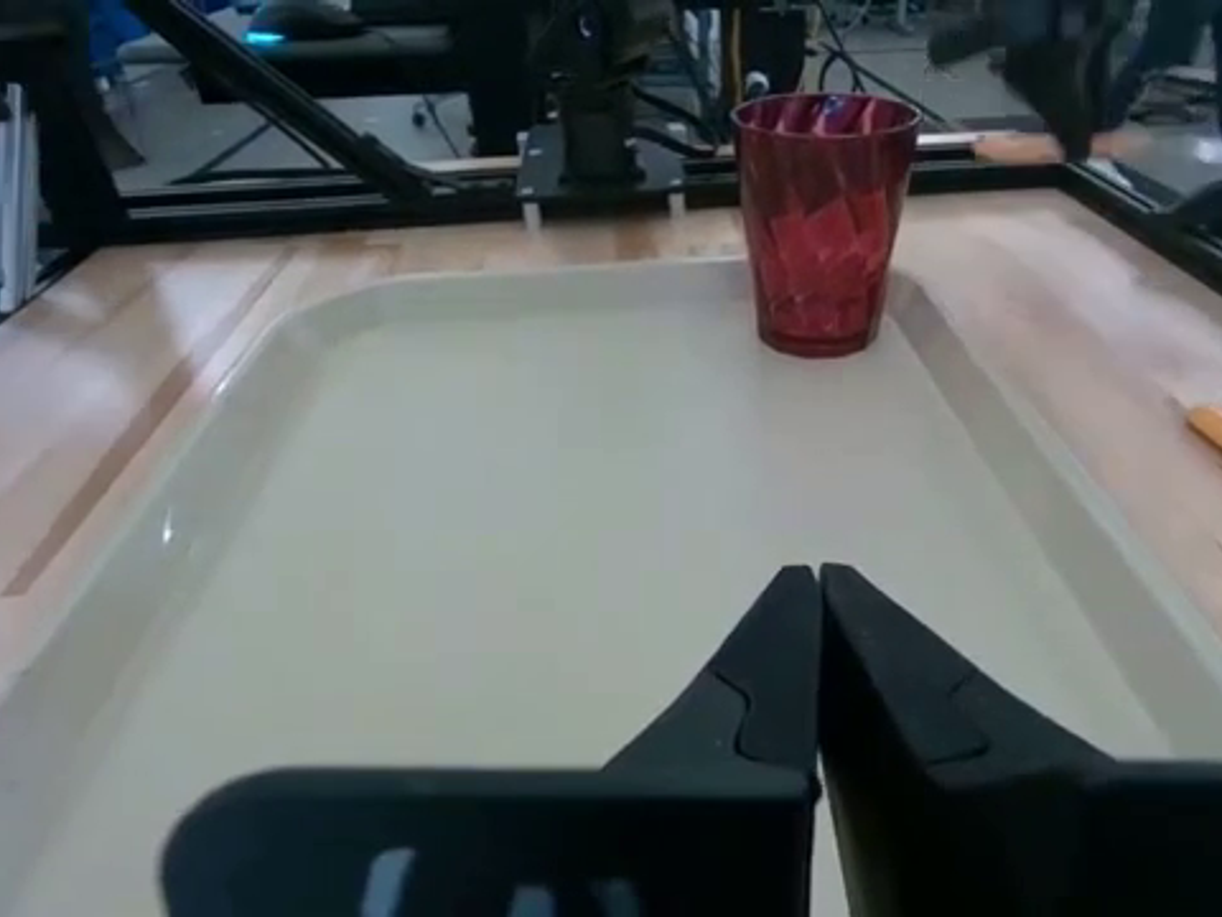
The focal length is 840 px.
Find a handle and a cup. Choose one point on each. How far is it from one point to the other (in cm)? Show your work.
Handle: pixel (1220, 429), depth ≈ 36.2 cm
Cup: pixel (826, 141), depth ≈ 37.5 cm
Difference in the image plane ≈ 21.5 cm
Depth difference = 37.5 − 36.2 = 1.3 cm
Total distance = √(difference in the image plane² + depth difference²) = √(21.5² + 1.3²) = 21.5 cm
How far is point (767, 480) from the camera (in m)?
0.356
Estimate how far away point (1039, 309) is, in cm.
49.0
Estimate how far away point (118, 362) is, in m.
0.440
